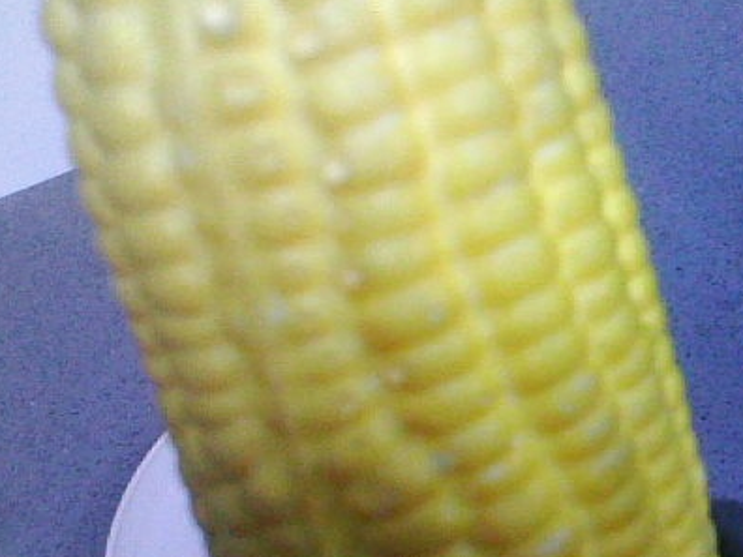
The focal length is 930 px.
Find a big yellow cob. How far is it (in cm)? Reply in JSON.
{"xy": [355, 192], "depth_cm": 6.9}
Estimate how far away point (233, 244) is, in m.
0.070
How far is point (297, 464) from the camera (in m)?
0.075
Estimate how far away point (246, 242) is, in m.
0.069
